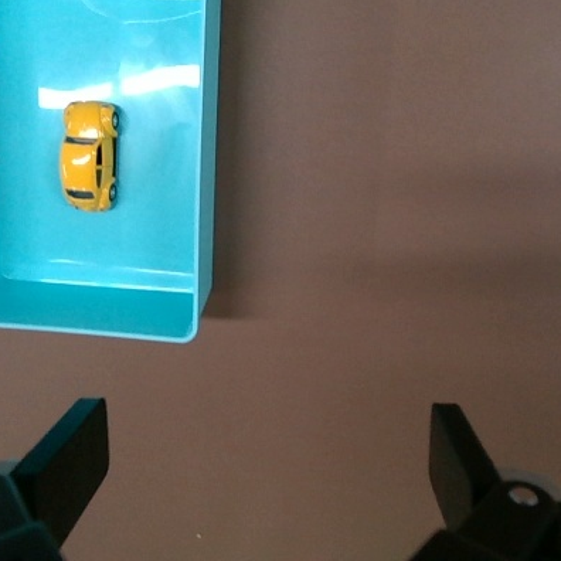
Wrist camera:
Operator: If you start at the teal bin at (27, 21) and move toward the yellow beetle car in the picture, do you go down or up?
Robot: down
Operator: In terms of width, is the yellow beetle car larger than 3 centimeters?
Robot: yes
